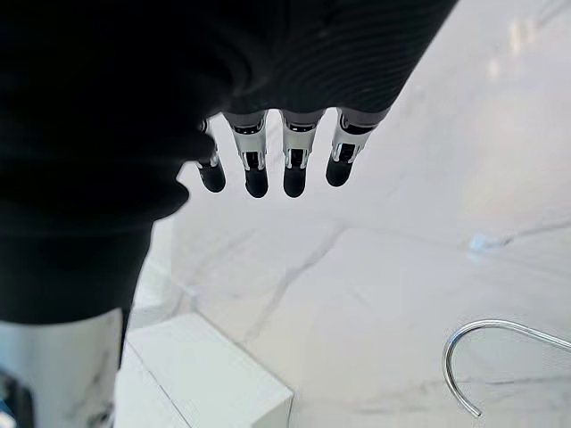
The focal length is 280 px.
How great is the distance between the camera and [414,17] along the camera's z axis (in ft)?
0.216

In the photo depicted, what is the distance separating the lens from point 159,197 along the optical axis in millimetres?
65

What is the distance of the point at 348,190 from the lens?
856mm

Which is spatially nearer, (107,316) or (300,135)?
(107,316)

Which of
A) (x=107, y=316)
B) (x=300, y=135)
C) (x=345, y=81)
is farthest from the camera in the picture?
(x=300, y=135)

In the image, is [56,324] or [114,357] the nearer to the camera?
[56,324]

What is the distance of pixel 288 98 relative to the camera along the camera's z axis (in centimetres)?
9.7

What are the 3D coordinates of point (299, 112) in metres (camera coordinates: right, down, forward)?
(0.010, -0.044, 0.107)

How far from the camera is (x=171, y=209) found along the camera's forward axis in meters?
0.075

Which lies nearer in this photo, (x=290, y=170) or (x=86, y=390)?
(x=86, y=390)

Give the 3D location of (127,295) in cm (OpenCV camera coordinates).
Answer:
(-3.6, 1.7, 7.1)

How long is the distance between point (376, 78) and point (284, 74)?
2.9 cm

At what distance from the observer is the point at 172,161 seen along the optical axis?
68mm

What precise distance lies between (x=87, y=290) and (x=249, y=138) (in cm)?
11.2

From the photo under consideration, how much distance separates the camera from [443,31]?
2.353ft

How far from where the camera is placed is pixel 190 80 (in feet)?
0.204

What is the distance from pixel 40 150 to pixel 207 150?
0.146 ft

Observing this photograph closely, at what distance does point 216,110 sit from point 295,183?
11.5 cm

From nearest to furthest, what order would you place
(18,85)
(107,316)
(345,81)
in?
(18,85)
(107,316)
(345,81)

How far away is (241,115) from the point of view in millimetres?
118

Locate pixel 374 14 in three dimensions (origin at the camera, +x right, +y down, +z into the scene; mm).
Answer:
(24, -49, 65)

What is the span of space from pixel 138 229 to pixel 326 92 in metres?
0.074

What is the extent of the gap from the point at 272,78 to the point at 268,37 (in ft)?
0.060
